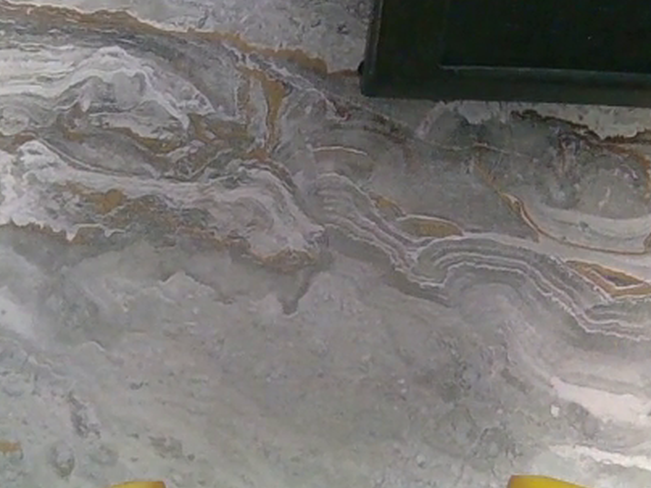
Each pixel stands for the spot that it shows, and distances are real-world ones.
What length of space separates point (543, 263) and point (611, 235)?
0.071ft

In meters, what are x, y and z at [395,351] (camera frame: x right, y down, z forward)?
(0.018, 0.027, 0.158)

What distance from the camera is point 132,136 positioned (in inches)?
6.30

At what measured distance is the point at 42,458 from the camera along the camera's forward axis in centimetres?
14.3

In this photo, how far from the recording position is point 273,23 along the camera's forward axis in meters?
0.171

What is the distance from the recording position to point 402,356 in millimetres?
158

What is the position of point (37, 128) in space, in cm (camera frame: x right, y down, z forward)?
(-7.1, -2.9, 15.7)

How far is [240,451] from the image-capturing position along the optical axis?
0.487ft

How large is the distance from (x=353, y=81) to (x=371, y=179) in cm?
2.7

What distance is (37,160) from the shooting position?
0.511ft

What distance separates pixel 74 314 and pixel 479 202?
106mm

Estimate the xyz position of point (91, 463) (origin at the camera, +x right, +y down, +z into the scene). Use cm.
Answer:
(-5.4, 5.1, 14.4)

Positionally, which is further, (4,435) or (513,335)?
(513,335)

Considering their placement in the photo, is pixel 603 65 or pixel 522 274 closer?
pixel 603 65

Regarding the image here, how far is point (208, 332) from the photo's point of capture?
0.153m

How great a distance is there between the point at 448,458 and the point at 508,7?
10.5 centimetres

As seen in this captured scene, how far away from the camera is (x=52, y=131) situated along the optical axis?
15.8 centimetres

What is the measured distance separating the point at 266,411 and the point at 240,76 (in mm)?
86

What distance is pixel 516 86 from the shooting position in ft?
0.467
